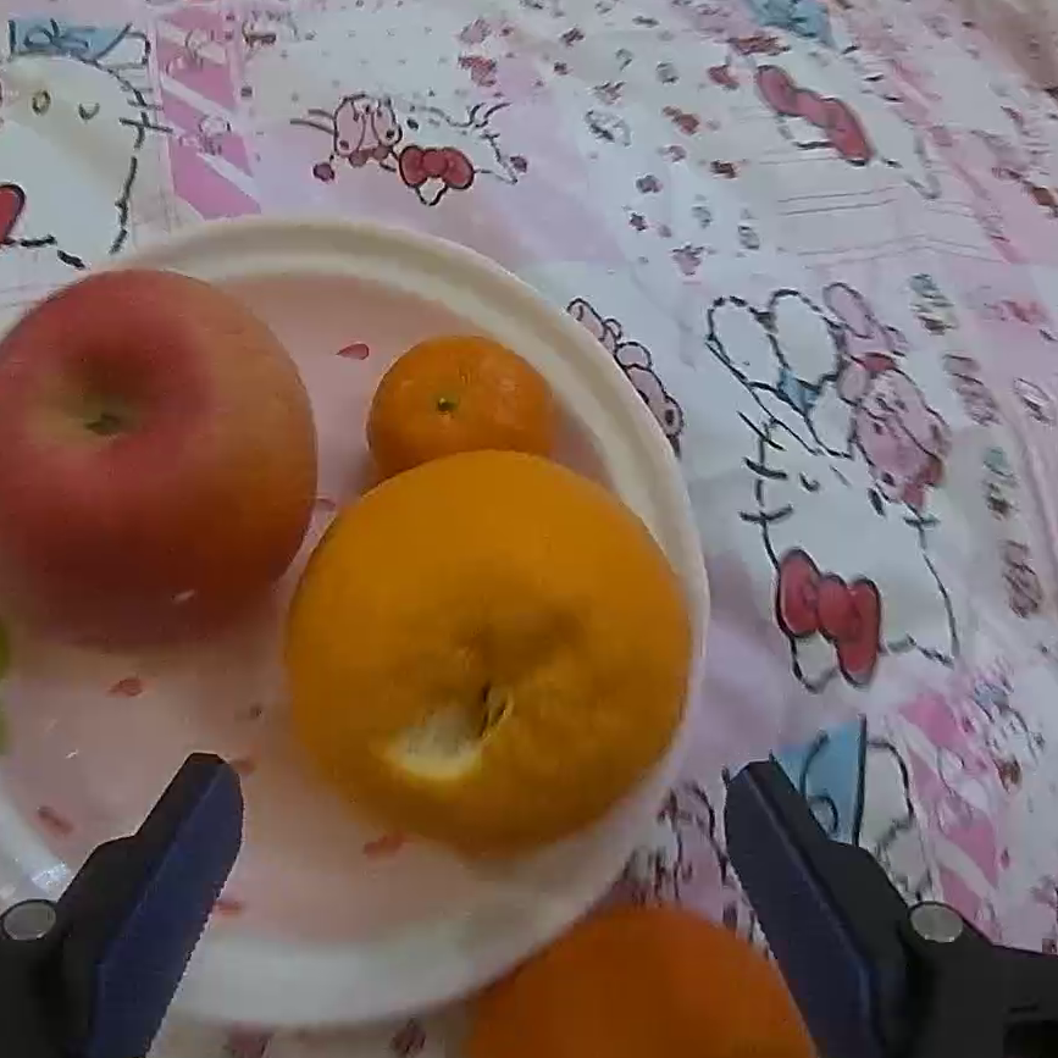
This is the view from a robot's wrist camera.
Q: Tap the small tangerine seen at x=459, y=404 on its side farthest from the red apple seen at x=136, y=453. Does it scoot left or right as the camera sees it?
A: Left.
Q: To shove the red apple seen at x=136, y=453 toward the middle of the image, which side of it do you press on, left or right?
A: Left.
